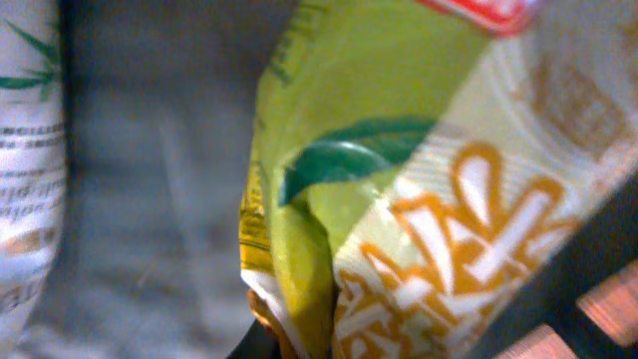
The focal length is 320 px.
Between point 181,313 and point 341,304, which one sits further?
point 181,313

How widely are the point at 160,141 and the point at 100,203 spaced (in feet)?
0.111

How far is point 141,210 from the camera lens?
0.110m

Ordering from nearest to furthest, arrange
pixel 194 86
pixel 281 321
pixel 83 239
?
pixel 281 321
pixel 194 86
pixel 83 239

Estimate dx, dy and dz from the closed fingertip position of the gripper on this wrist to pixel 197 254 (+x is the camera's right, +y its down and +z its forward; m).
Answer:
(-0.043, -0.007, 0.021)

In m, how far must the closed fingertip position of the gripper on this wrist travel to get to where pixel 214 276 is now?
0.045

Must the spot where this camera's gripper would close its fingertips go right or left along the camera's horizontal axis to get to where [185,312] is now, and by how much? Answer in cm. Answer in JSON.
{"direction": "left", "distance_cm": 5.2}

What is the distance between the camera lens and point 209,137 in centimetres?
9.9

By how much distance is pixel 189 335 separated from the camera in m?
0.131

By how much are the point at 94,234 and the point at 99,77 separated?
0.056m

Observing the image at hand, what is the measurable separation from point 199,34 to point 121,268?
0.089 metres

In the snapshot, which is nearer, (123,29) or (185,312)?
(123,29)

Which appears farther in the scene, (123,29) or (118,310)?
(118,310)

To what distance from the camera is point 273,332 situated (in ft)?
0.217

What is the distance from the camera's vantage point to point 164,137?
0.326 feet

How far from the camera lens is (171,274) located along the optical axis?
0.120 meters

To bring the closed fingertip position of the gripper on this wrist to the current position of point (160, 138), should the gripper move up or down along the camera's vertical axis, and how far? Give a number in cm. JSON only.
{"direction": "up", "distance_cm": 4.7}

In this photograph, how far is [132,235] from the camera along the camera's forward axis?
0.373 feet

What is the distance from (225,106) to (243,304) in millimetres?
76

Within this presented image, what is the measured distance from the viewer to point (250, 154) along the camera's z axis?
9.9cm

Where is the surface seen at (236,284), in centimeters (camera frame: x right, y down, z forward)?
(-3.1, 3.9, 12.1)

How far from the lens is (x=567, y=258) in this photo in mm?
102

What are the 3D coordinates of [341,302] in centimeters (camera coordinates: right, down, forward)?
(0.5, 2.8, 7.5)

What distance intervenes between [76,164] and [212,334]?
81mm

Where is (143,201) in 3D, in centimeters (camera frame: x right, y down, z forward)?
(-6.0, 0.7, 10.9)

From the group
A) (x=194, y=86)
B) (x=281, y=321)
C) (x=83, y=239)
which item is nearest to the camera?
(x=281, y=321)

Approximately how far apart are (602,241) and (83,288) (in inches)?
7.13
